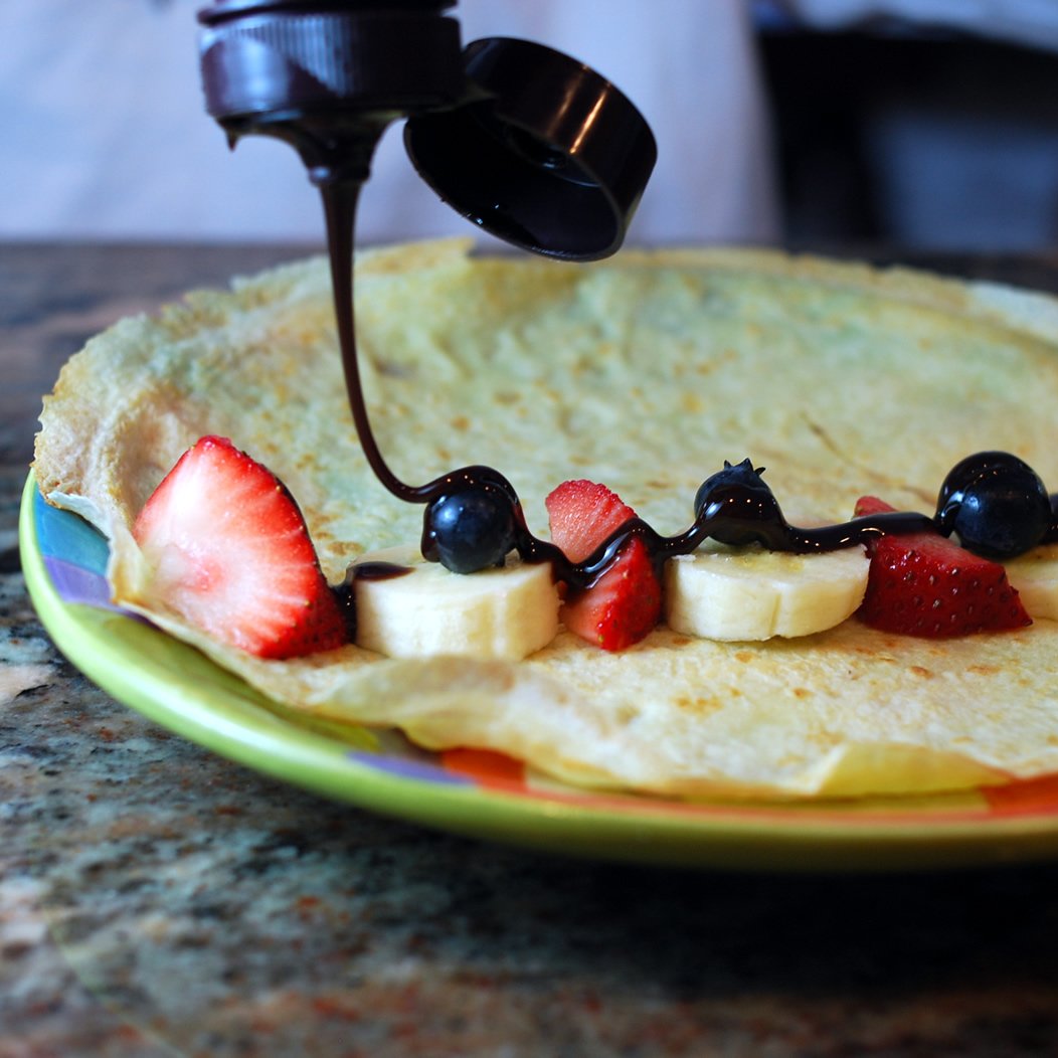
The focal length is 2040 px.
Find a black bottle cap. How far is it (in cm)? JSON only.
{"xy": [538, 151], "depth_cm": 29.6}
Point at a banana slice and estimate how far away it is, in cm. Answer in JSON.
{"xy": [761, 591], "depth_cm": 28.7}
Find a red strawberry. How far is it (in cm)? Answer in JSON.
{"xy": [237, 555], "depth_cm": 27.9}
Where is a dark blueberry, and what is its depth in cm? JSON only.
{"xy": [995, 506], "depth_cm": 30.6}
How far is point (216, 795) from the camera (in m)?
0.266
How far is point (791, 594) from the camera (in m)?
0.287
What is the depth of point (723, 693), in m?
0.275
